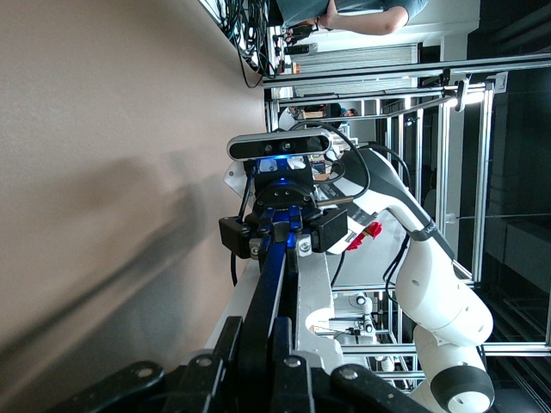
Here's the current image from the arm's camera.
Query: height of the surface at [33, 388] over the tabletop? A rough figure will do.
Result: 0 centimeters
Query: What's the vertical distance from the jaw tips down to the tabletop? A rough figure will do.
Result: 15 centimeters
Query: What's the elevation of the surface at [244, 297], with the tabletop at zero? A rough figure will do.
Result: 13 centimeters
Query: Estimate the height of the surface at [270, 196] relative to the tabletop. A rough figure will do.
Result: 14 centimeters
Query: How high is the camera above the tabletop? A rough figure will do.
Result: 18 centimeters
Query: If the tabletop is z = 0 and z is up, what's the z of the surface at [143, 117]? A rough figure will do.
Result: 0 centimeters
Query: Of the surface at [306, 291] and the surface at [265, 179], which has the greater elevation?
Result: the surface at [306, 291]
